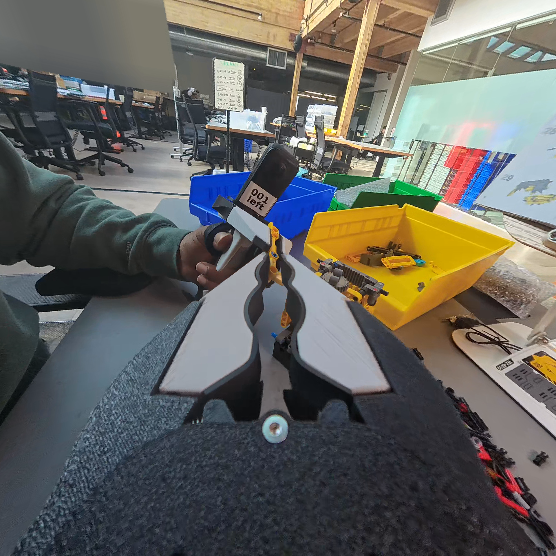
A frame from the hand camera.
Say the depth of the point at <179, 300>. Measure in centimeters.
About 33.0 centimeters from the camera.
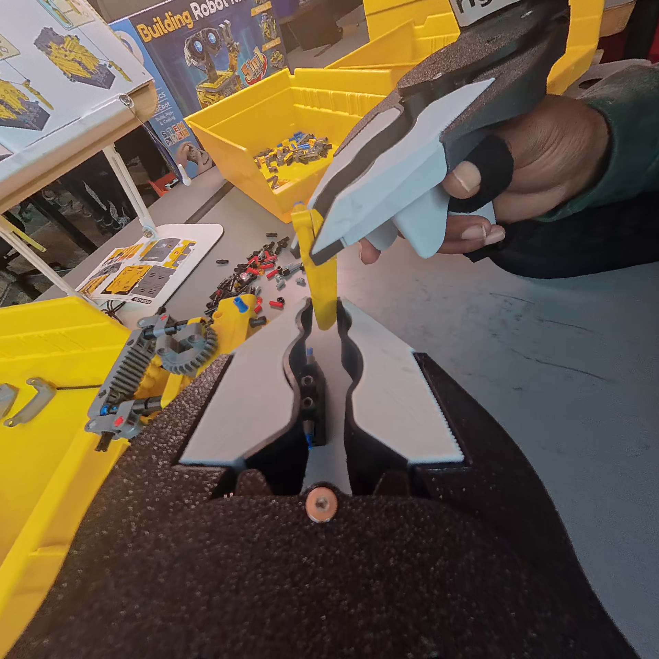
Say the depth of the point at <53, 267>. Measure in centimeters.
About 202.1 centimeters from the camera.
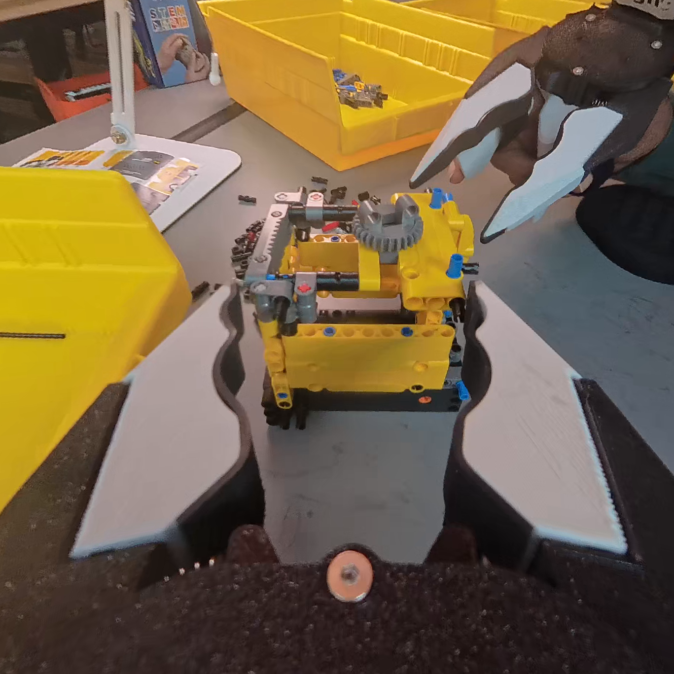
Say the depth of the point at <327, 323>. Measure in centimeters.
About 17.1 centimeters from the camera.
